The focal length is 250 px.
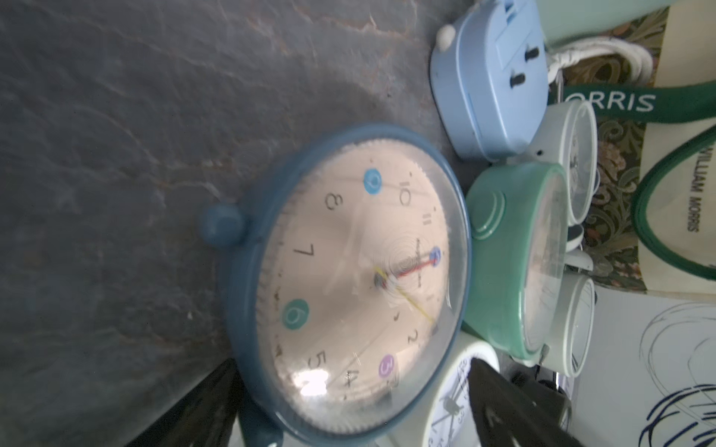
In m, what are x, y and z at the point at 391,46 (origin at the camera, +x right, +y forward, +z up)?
(0.021, 0.145, 0.098)

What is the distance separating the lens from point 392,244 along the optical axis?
117 mm

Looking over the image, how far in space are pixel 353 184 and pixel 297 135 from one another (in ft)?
0.124

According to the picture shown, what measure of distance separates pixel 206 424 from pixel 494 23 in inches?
8.32

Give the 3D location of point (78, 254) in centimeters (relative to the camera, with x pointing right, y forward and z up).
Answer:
(-8.4, 7.5, -0.8)

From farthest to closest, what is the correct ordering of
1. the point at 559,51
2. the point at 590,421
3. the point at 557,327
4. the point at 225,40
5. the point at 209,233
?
the point at 590,421 → the point at 557,327 → the point at 559,51 → the point at 225,40 → the point at 209,233

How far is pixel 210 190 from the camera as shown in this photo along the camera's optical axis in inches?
3.73

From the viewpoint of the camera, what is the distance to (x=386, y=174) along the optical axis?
0.110m

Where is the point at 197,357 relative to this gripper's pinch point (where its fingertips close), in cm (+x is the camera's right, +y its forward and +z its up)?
(-6.1, 0.1, 0.3)

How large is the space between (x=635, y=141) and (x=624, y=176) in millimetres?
36

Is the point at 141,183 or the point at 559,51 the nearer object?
the point at 141,183

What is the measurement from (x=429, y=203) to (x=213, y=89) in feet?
0.342

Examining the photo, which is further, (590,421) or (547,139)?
(590,421)

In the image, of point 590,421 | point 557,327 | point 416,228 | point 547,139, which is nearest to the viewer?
point 416,228

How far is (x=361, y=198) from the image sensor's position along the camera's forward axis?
103 millimetres

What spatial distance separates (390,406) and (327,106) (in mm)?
137

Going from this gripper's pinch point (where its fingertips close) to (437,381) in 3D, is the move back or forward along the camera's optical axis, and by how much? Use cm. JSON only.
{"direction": "forward", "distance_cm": 3.7}

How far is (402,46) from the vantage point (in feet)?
0.491

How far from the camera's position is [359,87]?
133mm

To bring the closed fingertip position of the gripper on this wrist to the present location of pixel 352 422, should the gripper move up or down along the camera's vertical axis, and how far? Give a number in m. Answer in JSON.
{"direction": "down", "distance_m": 0.026}

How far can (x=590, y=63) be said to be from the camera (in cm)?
24.7

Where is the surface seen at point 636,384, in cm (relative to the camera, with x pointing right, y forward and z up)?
(58.7, 52.1, -31.1)

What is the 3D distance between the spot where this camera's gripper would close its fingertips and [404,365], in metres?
0.044

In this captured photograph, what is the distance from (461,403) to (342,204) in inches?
6.13

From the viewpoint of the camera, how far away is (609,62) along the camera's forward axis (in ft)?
0.760

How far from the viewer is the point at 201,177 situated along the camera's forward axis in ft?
0.304

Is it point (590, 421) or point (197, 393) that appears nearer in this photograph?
point (197, 393)
